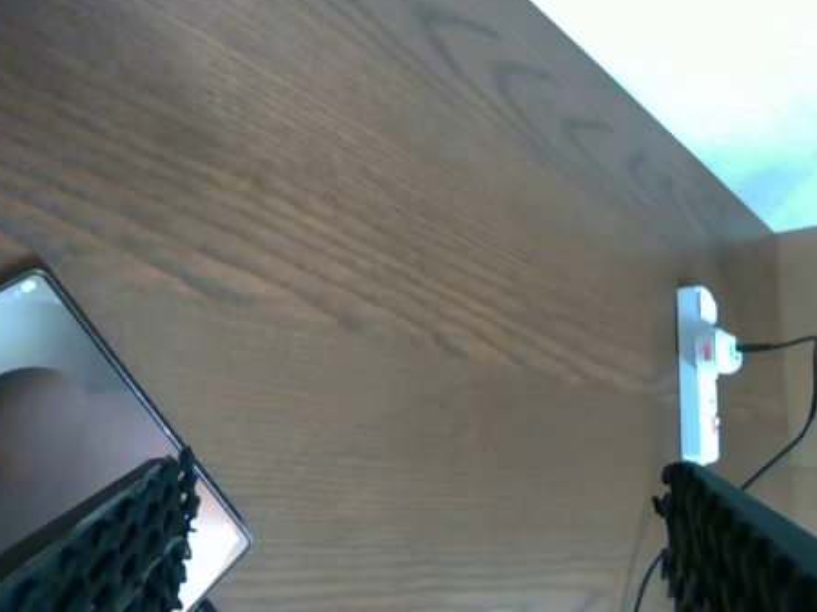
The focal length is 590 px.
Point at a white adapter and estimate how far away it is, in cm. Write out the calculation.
Location: (707, 345)
Opposite edges: (707, 289), (713, 461)
Apparent size = √((713 - 707)² + (461 - 289)²) = 172 px
Real size ≈ 20.4 cm
Depth = focal length × real size / apparent size = 590 × 20.4 / 172 = 70.0 cm
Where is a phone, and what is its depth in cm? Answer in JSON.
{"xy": [9, 420], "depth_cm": 22.7}
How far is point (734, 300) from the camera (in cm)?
88.3
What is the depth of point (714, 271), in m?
0.83
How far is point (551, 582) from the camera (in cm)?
47.8
